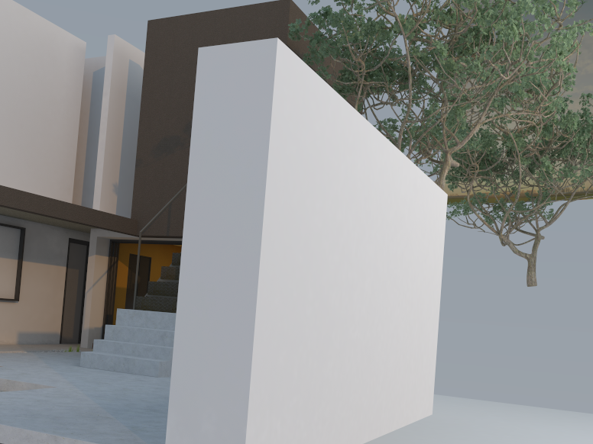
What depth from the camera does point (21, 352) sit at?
33.4 feet

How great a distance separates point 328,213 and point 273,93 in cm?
99

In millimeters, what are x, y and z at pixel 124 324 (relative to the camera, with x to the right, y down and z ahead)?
(-2204, 1309, 8473)

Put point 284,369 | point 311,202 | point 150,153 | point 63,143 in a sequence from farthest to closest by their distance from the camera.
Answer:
point 63,143 > point 150,153 > point 311,202 > point 284,369

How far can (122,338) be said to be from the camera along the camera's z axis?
8202 mm

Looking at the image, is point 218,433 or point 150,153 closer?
point 218,433

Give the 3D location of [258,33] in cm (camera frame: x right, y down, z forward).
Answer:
(-61, -298, 1105)

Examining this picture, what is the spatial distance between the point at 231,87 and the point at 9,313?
9.23m

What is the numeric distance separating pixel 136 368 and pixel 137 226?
431 cm

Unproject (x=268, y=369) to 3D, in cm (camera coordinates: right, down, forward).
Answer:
(-15, 79, 355)

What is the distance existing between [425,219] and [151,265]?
27.4 ft

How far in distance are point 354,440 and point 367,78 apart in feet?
20.1

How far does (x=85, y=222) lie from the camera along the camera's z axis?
10312 mm

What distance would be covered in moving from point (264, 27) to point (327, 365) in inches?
309

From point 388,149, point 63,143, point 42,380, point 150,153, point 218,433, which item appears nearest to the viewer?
point 218,433

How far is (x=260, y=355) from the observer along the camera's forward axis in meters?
3.45

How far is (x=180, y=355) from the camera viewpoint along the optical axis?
3551 mm

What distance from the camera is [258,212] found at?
3492 millimetres

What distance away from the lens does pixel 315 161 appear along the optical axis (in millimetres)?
4092

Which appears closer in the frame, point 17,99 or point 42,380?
point 42,380

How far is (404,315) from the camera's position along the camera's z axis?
5961mm

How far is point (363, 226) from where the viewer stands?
4.90m

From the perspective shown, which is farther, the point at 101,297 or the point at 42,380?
the point at 101,297
